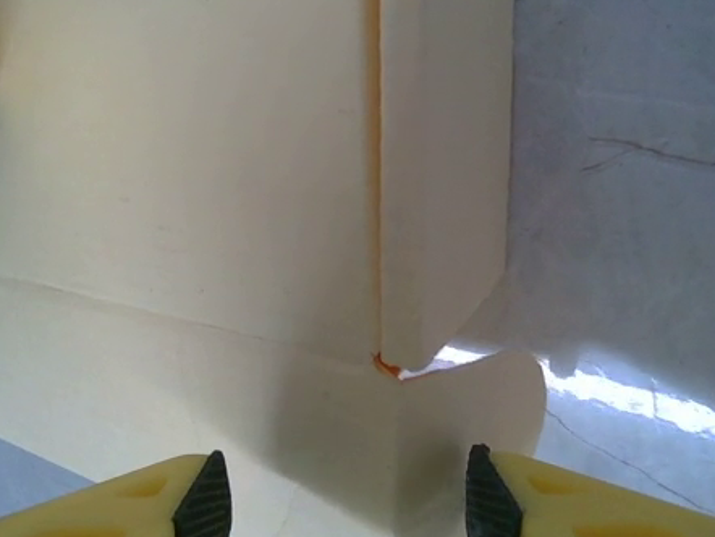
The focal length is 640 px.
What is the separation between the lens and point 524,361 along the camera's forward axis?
118 mm

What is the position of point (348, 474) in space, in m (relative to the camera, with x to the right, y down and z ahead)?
(-0.001, 0.030, 0.095)

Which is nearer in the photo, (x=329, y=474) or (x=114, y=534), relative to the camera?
(x=114, y=534)

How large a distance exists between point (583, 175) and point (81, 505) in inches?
3.42

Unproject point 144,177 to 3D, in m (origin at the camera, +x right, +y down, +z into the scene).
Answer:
(-0.033, -0.014, 0.098)

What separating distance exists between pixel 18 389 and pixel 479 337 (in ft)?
0.321

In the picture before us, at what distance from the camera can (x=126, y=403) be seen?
117 millimetres

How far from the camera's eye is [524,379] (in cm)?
11.7

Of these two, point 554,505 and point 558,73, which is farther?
point 558,73

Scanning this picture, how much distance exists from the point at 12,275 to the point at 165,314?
42mm

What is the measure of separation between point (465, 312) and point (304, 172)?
34 millimetres

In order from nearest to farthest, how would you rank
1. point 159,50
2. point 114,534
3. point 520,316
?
point 114,534 → point 159,50 → point 520,316

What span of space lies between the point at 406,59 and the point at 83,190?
0.205 ft

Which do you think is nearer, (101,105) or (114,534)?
(114,534)

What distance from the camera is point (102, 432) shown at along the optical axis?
123 millimetres

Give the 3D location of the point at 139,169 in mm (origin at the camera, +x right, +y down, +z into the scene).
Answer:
(-34, -16, 98)

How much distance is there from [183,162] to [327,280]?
2.9cm

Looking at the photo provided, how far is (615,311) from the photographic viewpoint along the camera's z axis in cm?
10.9

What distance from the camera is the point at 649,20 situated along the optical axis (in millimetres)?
93

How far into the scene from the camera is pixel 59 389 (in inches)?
4.99

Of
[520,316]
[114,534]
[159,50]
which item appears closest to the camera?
[114,534]

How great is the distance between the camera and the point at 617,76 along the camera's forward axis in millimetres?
97

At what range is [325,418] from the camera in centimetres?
9.4
